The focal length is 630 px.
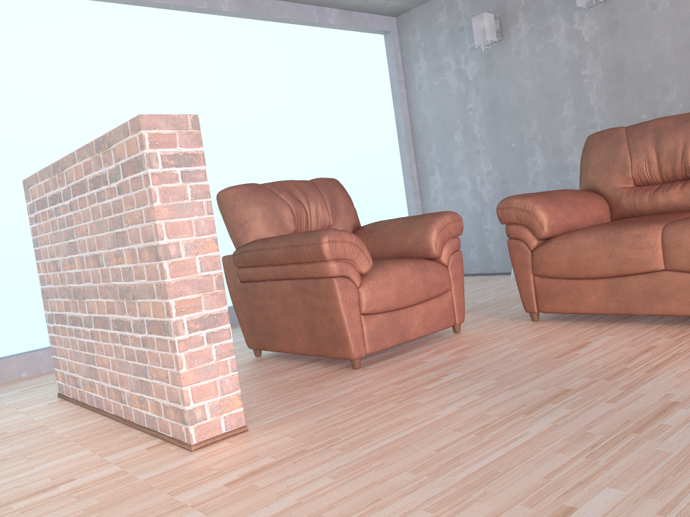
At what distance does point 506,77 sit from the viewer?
5.09 m

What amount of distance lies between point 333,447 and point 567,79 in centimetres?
384

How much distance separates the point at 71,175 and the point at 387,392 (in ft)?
4.85

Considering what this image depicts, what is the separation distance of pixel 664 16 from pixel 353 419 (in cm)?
362

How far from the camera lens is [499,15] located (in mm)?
5047

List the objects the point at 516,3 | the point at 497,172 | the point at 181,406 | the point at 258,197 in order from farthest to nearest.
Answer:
the point at 497,172 → the point at 516,3 → the point at 258,197 → the point at 181,406

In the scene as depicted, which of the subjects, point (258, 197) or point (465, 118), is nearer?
point (258, 197)

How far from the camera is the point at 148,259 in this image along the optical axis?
6.59 feet

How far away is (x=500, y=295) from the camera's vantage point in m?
4.24

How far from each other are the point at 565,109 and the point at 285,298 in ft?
9.72

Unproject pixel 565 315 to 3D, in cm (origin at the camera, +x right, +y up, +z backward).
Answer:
(115, -30, -328)

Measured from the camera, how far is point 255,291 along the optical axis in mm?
3107

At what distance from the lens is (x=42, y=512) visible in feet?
5.41

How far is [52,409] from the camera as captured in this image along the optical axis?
2797 millimetres

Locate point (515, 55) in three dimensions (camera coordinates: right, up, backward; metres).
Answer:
(1.36, 1.62, -5.00)

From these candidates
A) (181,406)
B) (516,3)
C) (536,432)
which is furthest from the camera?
(516,3)

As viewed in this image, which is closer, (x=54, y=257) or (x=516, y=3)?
(x=54, y=257)

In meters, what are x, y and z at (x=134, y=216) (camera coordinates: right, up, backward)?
(-0.69, 0.14, -2.04)

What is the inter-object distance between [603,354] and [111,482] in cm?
179

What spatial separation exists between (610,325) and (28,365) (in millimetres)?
3210

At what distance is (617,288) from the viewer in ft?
9.31

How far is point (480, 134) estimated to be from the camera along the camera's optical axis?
17.6 feet

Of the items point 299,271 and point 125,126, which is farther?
point 299,271
